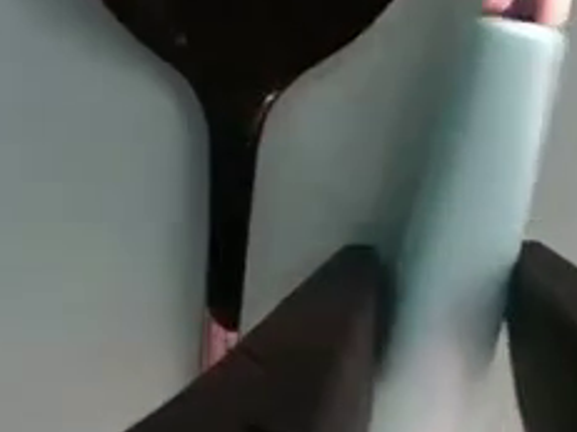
The dark handle @ (x=233, y=203) has a depth from the camera of 9.7 cm.
The pale teal handle @ (x=463, y=203) sits 9.3 cm from the camera.
The camera's distance to the spot at (x=458, y=290) comes out to 9.7 cm.
Relative to the camera, the spot at (x=138, y=413) sits at a depth of 10.7 cm.
The depth at the spot at (x=151, y=21) is 8.6 cm.
